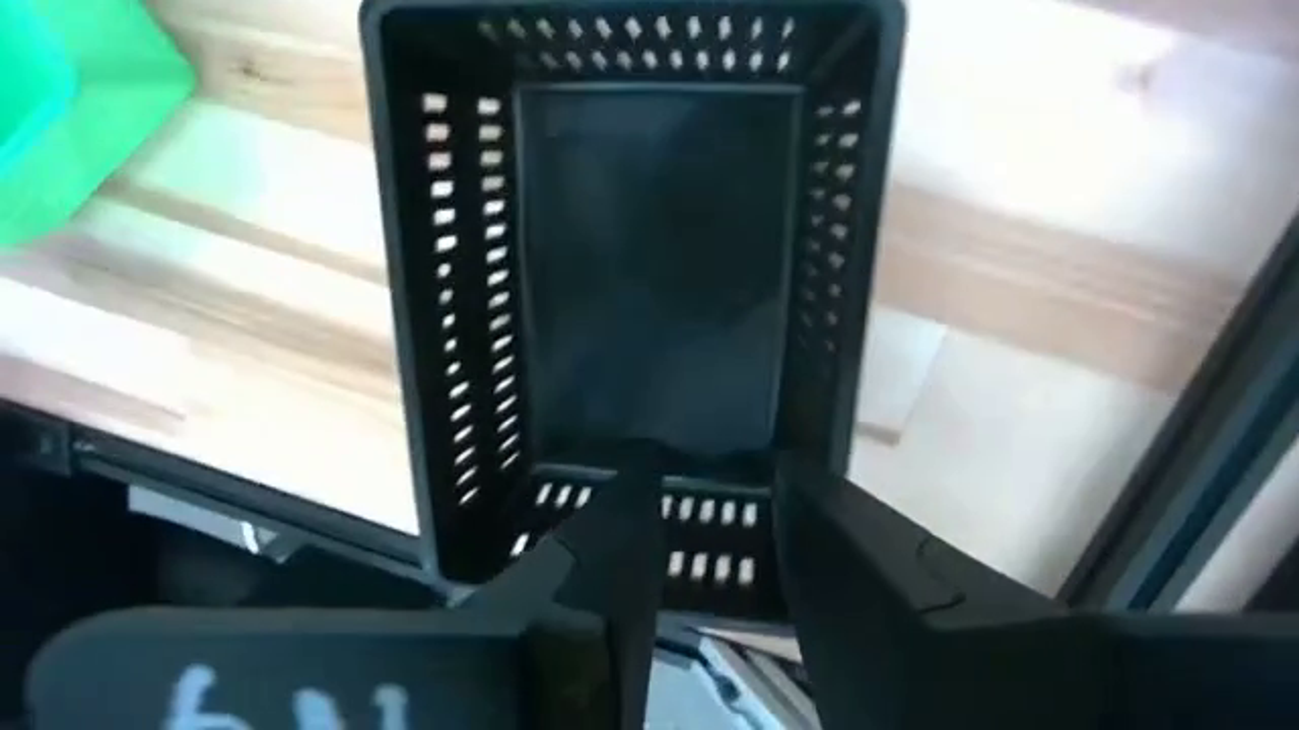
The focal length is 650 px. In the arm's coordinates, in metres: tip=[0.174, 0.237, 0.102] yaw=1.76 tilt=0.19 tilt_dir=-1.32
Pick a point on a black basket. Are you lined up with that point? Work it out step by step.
Black basket: pixel (634, 144)
Going straight down, the gripper lands at: (747, 313)
Error right in the image ≈ -0.035 m
Error up in the image ≈ 0.050 m
Image right, in the arm's axes = (cos(yaw), sin(yaw)) = (cos(1.76), sin(1.76)) = (-0.188, 0.982)
Image up, in the arm's axes = (-sin(yaw), cos(yaw)) = (-0.982, -0.188)
Move = error right × image right + error up × image up = -0.035 × (-0.188, 0.982) + 0.050 × (-0.982, -0.188) = (-0.043, -0.044) m
Target = tip + move = (0.174, 0.237) + (-0.043, -0.044) = (0.131, 0.193) m
Distance to move = √((-0.043)² + (-0.044)²) = 0.062 m
Lined up (within 0.02 m)? 0.062 ≥ 0.02, so no
